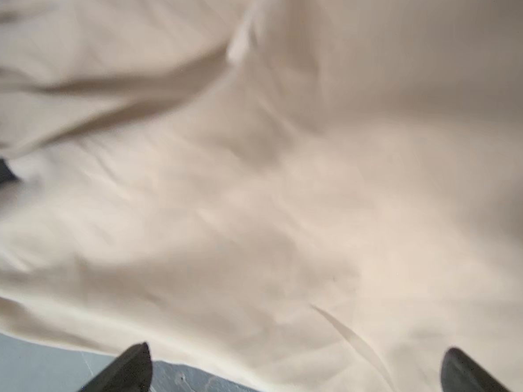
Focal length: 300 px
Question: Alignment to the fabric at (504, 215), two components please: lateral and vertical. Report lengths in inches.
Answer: right 3.8, up 0.6

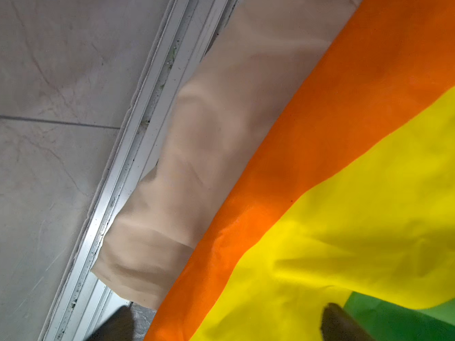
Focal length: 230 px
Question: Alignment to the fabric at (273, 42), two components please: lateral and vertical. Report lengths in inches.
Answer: right 1.1, up 4.0

